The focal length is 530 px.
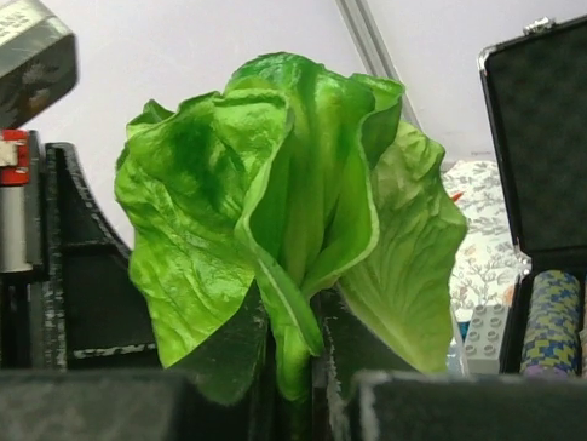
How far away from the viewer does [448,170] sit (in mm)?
851

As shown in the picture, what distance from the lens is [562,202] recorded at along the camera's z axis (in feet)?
1.564

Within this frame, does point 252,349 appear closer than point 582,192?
Yes

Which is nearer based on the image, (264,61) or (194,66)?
(264,61)

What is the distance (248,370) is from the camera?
0.256 feet

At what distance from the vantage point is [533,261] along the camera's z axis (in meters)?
0.489

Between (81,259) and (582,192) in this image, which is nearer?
(81,259)

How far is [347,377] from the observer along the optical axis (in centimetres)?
7.4

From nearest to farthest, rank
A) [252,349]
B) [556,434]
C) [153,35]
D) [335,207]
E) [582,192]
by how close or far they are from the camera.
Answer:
[556,434] < [252,349] < [335,207] < [582,192] < [153,35]

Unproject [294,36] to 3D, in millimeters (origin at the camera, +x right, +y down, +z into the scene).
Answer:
(2, -257, 731)

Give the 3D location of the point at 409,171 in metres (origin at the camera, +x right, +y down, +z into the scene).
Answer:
(0.030, -0.013, 0.136)

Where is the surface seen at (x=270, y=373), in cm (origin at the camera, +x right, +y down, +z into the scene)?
(-0.3, 2.2, 7.7)

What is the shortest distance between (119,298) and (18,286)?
3.4 cm

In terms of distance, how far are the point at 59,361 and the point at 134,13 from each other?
53.5cm

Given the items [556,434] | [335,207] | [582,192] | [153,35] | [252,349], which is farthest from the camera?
[153,35]

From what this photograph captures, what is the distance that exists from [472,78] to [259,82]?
674mm

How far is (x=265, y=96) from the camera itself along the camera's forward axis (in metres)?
0.110

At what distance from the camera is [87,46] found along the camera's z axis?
0.578 m

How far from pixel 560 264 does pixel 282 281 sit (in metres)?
0.446

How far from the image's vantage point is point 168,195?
0.133m

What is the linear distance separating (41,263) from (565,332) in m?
0.383

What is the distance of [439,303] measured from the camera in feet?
0.468

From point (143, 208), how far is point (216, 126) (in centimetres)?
3.6
